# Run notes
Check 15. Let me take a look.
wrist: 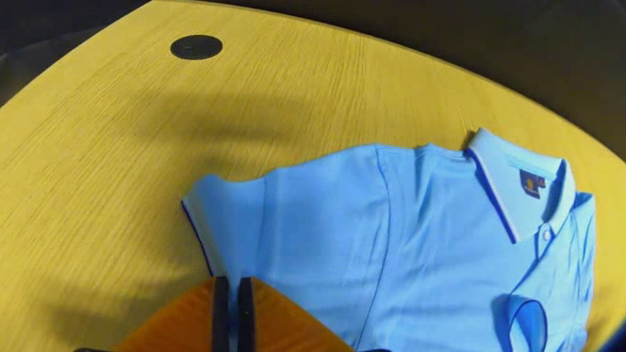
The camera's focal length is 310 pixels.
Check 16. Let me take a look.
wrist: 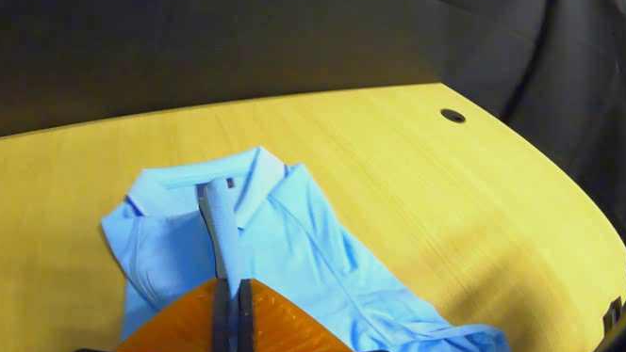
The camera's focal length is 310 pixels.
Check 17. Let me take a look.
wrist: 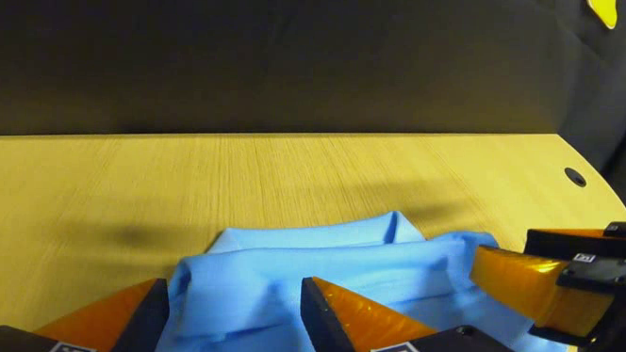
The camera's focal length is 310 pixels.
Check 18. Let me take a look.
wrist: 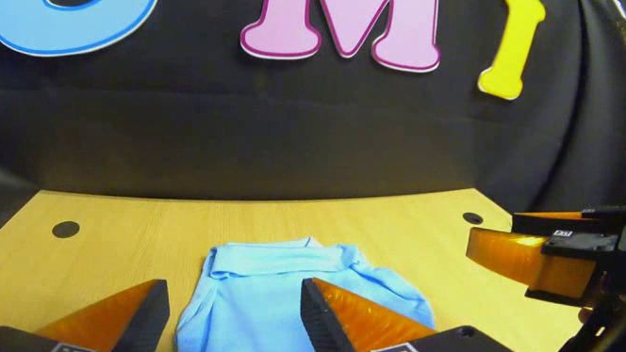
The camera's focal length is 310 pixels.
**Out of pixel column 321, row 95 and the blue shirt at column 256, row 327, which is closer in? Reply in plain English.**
For pixel column 321, row 95 versus the blue shirt at column 256, row 327, closer to the camera is the blue shirt at column 256, row 327.

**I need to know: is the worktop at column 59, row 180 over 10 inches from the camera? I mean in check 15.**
No.

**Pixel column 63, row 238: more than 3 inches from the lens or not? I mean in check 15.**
Yes.

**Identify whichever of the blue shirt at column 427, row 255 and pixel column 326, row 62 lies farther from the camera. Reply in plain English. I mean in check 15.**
Ranking the blue shirt at column 427, row 255 and pixel column 326, row 62 by depth, the farther comes out as pixel column 326, row 62.

